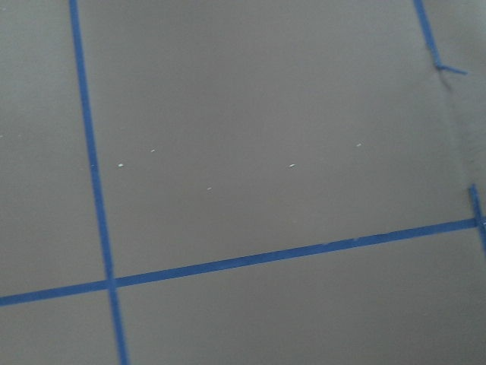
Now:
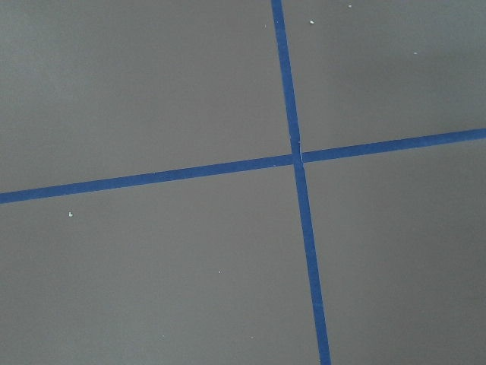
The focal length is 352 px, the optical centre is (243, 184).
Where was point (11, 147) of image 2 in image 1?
out of view
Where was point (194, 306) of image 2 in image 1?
out of view
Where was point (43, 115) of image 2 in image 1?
out of view
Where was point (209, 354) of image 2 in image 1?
out of view
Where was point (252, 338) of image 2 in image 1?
out of view
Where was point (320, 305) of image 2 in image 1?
out of view
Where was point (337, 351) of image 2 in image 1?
out of view
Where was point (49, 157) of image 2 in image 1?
out of view
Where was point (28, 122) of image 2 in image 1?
out of view
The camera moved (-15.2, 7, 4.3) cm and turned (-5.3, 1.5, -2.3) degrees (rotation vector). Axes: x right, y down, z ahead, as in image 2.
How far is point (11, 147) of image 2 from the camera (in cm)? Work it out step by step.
In image 1: out of view, so can't triangulate
Depth by eye ≈ 34.4 cm
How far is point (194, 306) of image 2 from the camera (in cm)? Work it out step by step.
In image 1: out of view, so can't triangulate
Depth by eye ≈ 33.9 cm
